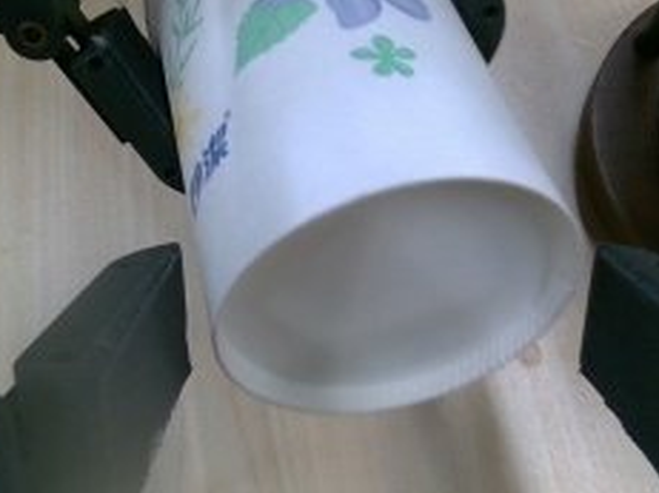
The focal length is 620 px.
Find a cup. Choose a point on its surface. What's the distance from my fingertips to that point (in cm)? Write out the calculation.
Where the fingertips would meet: at (382, 280), depth ≈ 11.2 cm
Cup: at (389, 237), depth ≈ 8.3 cm
Ahead = object depth − fingertip depth = 8.3 − 11.2 = -2.9 cm
Right of the fingertips ≈ -0.1 cm
Down from the fingertips ≈ -0.7 cm
Total distance = √(ahead² + right² + down²) = √((-2.9)² + (-0.1)² + (-0.7)²) = 3.0 cm
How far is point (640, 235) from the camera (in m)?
0.145
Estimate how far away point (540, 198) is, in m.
0.077
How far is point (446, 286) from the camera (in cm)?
9.3
